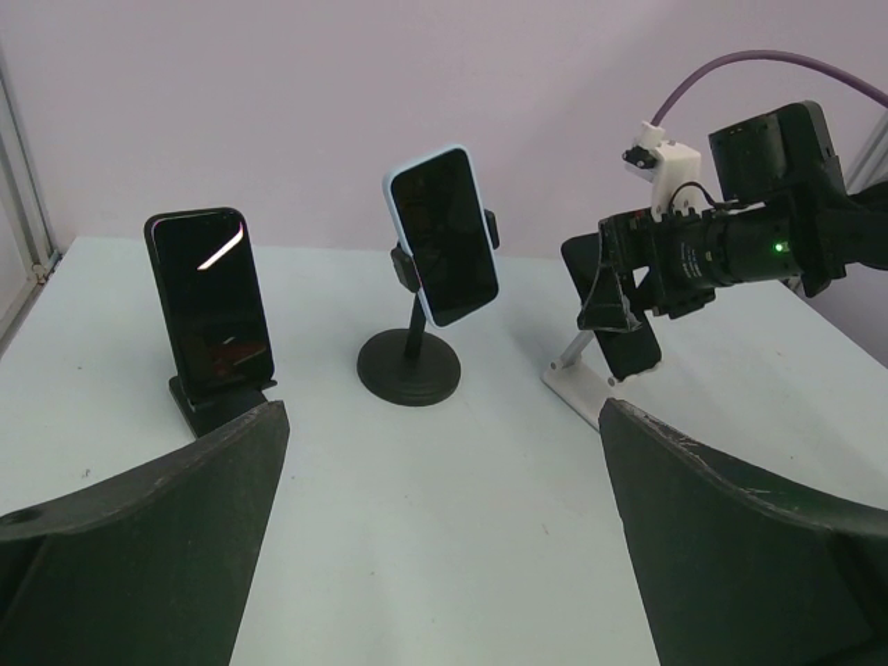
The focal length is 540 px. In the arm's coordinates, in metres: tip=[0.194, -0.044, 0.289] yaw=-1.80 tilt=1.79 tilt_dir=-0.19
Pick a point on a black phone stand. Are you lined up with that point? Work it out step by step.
Black phone stand: at (204, 416)
Going straight down, the gripper lands: below the picture
Gap right in the picture: about -0.171 m
Gap up in the picture: about 0.229 m
Picture right, in the arm's axes = (cos(yaw), sin(yaw)) = (cos(-1.80), sin(-1.80)) = (-0.227, -0.974)
Picture up, in the arm's axes = (-sin(yaw), cos(yaw)) = (0.974, -0.227)
Move = gap right * picture right + gap up * picture up = -0.171 * (-0.227, -0.974) + 0.229 * (0.974, -0.227) = (0.262, 0.115) m
Goal = tip + move = (0.194, -0.044) + (0.262, 0.115) = (0.456, 0.071) m
Distance to move = sqrt(0.262^2 + 0.115^2) = 0.286 m
Lined up (within 0.02 m)? 0.286 >= 0.02, so no
